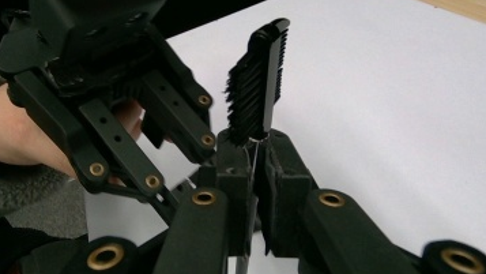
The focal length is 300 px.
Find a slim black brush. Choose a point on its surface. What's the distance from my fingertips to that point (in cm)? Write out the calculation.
Where the fingertips would meet: at (243, 150), depth ≈ 11.2 cm
Slim black brush: at (259, 81), depth ≈ 8.2 cm
Forward = object depth - fingertip depth = 8.2 - 11.2 = -3.0 cm
Right of the fingertips ≈ 0.2 cm
Down from the fingertips ≈ -2.1 cm
Total distance = sqrt(forward^2 + right^2 + down^2) = sqrt((-3.0)^2 + 0.2^2 + (-2.1)^2) = 3.7 cm
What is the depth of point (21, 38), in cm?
12.5
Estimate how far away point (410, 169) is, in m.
0.243
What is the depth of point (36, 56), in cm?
12.4
